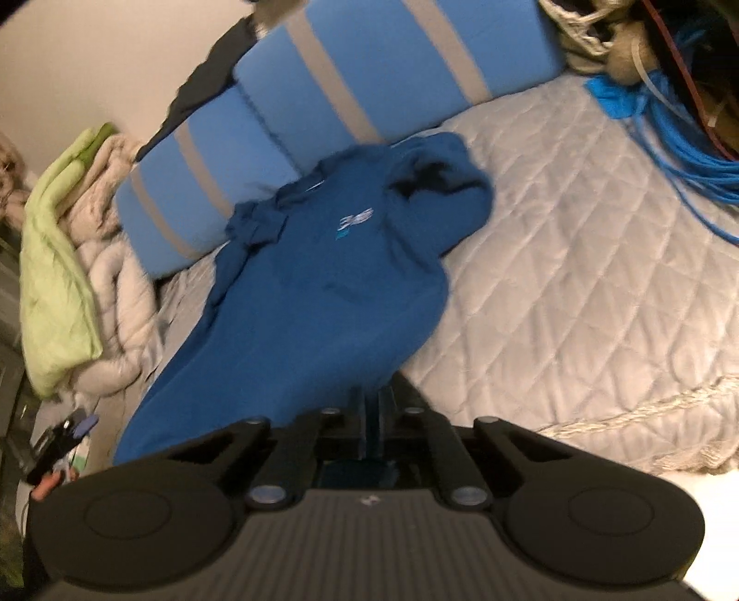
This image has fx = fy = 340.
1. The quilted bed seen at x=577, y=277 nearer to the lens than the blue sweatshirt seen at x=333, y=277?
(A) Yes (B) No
(A)
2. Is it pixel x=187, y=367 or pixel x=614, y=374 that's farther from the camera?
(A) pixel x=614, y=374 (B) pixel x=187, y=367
(B)
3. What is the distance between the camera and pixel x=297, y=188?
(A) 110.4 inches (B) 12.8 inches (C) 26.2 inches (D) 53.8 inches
(C)
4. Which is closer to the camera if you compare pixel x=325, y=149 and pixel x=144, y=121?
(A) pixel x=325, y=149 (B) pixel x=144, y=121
(A)
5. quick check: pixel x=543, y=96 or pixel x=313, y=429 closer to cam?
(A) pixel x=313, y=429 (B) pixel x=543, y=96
(A)
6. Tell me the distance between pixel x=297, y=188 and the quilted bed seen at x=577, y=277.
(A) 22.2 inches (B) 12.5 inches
(A)
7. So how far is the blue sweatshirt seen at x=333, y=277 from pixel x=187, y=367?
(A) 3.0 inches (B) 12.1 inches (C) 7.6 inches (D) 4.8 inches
(B)
